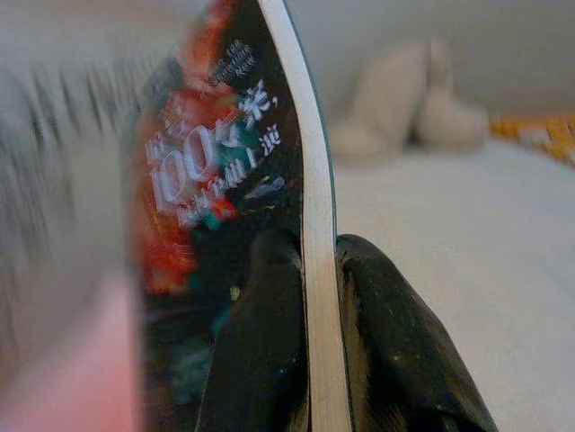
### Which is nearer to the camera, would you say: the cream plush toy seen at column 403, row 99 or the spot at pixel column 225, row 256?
The spot at pixel column 225, row 256

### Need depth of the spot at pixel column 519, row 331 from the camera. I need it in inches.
17.6 in

